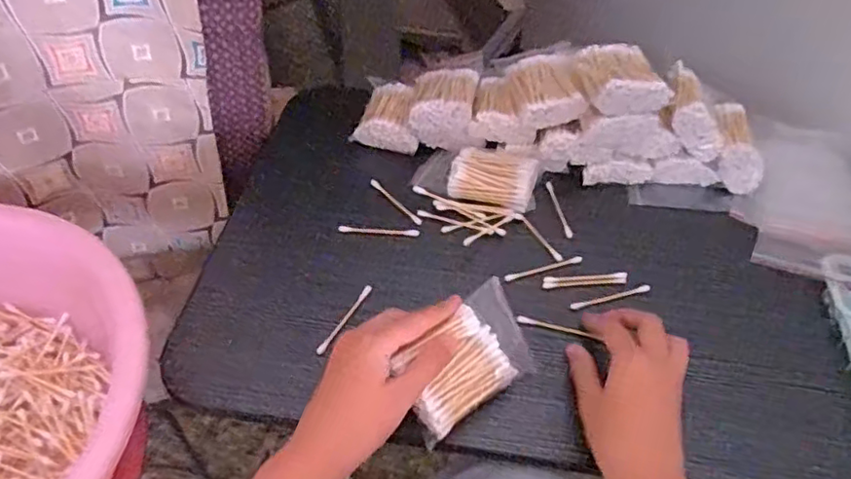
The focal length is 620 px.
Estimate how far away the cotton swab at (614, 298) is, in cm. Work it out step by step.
Edge pixels: (569, 308), (651, 287)
True size ~ 6.8 cm
Size in pixels = sqrt((651 - 569)**2 + (308 - 287)**2) = 85 px
Distance from the camera = focal length * true size / size in pixels = 620 * 6.8 / 85 = 49.6 cm
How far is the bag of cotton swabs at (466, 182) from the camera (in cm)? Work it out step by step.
Edge pixels: (413, 175), (534, 201)
True size ~ 11.4 cm
Size in pixels = sqrt((534 - 413)**2 + (201 - 175)**2) = 124 px
Distance from the camera = focal length * true size / size in pixels = 620 * 11.4 / 124 = 57.0 cm
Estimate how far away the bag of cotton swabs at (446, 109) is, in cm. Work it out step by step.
Edge pixels: (446, 69), (446, 149)
True size ~ 7.7 cm
Size in pixels = 149 - 69 = 80 px
Distance from the camera = focal length * true size / size in pixels = 620 * 7.7 / 80 = 59.7 cm
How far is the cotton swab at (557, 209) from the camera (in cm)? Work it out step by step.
Edge pixels: (546, 181), (571, 238)
True size ~ 5.7 cm
Size in pixels = sqrt((571 - 546)**2 + (238 - 181)**2) = 62 px
Distance from the camera = focal length * true size / size in pixels = 620 * 5.7 / 62 = 57.0 cm
